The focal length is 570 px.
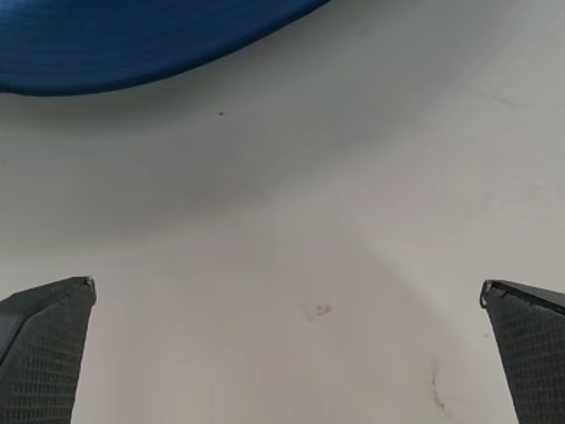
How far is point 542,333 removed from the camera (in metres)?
0.09

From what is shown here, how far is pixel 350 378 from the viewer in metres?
0.14

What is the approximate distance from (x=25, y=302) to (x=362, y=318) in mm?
90

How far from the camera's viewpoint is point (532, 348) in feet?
0.30

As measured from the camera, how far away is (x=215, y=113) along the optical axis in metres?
0.17

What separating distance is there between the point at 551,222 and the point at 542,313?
0.09m

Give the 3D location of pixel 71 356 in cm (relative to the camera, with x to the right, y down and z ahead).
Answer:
(-3.4, 2.3, 8.8)

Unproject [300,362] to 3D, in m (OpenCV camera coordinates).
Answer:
(0.004, 0.037, 0.140)

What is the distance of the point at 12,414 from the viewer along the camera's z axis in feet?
0.21

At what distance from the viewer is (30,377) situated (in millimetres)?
70

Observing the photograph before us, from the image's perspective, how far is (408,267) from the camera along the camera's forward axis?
154 millimetres

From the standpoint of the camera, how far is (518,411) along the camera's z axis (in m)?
0.09

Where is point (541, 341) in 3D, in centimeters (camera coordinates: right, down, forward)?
(3.9, 2.0, 8.7)

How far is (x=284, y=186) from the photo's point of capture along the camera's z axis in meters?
0.16
